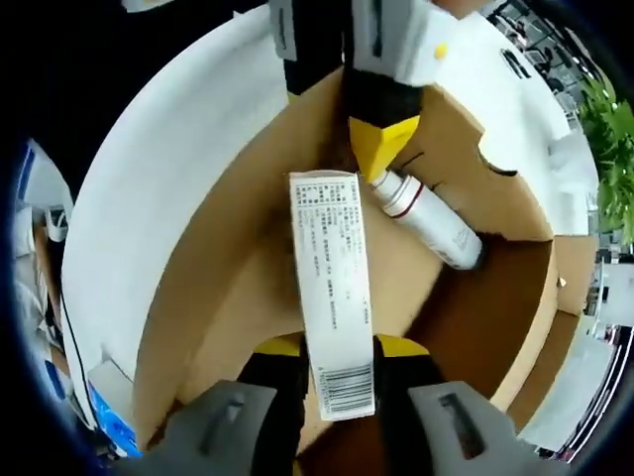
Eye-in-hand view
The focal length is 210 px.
Input: please estimate depth for the small white tube at column 431, row 218
Say it as you would aloud.
Output: Five inches.
Input: Which is more close to camera, the long white labelled pack at column 331, row 288 or point column 278, row 279?
Output: The long white labelled pack at column 331, row 288.
Input: Need depth of point column 324, row 249 from the camera. Say it as you would aloud.
Output: Three inches.
